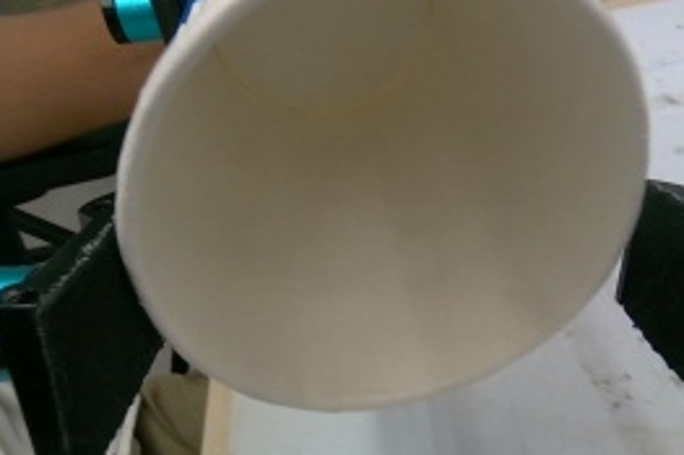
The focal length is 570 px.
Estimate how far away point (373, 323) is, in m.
0.110
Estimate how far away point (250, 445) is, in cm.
21.8
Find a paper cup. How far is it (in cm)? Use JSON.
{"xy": [383, 162], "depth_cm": 13.9}
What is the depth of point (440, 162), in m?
0.129
